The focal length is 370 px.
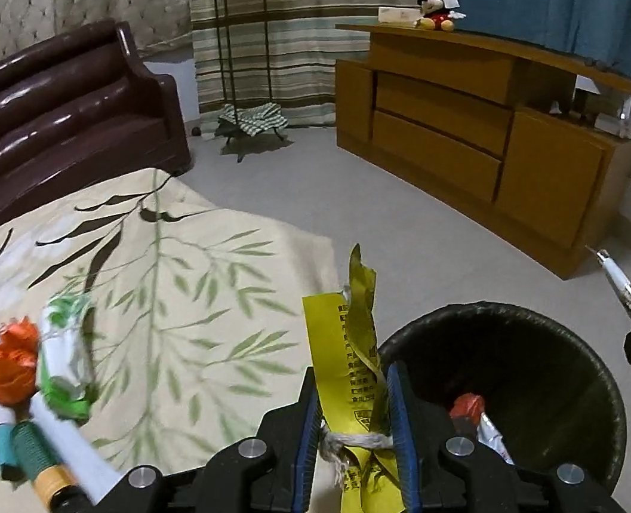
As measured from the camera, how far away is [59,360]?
158 millimetres

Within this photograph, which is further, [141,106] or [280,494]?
[141,106]

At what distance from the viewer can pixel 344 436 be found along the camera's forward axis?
9.6 cm

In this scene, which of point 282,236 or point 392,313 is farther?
point 392,313

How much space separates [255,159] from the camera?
74.90 inches

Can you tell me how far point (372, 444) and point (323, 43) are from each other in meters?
2.212

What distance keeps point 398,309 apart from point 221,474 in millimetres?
982

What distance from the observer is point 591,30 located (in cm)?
93.7

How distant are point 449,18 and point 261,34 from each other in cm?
105.8

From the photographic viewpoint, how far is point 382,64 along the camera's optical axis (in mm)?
1353

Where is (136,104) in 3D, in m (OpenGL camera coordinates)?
(-1.019, 0.860, -1.761)

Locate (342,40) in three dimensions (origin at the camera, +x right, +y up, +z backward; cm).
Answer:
(12.6, 125.7, -186.5)

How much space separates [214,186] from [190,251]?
60.47 inches

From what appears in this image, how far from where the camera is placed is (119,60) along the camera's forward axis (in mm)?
1738

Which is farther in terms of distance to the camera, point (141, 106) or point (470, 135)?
point (141, 106)

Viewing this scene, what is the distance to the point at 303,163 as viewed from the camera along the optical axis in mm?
1819

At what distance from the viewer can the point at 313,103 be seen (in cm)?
211.9

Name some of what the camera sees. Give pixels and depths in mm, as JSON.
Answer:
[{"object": "yellow wrapper", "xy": [357, 357], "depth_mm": 101}]
